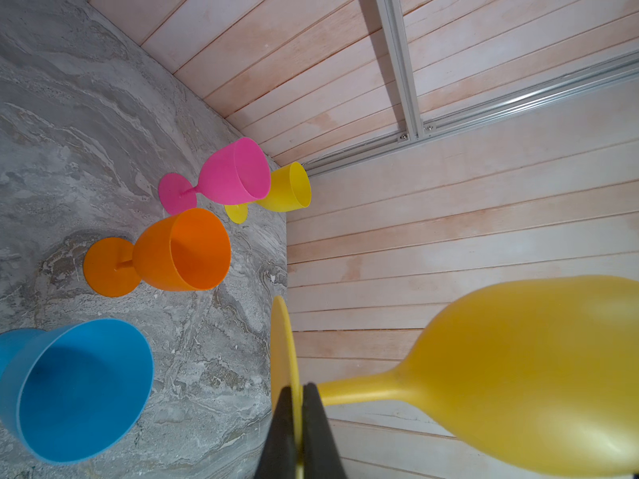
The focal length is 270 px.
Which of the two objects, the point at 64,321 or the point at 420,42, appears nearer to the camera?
the point at 64,321

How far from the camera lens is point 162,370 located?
377 mm

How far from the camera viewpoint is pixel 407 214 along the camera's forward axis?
71.1 centimetres

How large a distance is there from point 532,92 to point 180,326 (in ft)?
2.707

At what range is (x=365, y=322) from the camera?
70.1cm

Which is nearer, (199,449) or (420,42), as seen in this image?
(199,449)

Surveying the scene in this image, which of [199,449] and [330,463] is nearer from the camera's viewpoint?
[330,463]

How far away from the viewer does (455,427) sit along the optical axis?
0.108 metres

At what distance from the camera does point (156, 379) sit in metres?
0.367

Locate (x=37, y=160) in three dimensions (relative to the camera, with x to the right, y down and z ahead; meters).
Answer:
(-0.322, -0.085, 0.283)

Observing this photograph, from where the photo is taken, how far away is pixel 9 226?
9.94 inches

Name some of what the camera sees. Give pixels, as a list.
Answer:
- pink glass (233, 174)
- small yellow glass (287, 187)

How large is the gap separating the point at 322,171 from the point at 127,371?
700 mm

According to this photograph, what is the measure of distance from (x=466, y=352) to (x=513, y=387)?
0.016 meters

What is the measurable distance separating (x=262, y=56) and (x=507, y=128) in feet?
1.844

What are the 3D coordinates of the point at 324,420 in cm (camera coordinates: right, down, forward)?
(0.1, 4.8, 7.5)

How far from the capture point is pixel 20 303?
9.87 inches

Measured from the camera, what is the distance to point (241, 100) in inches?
23.22
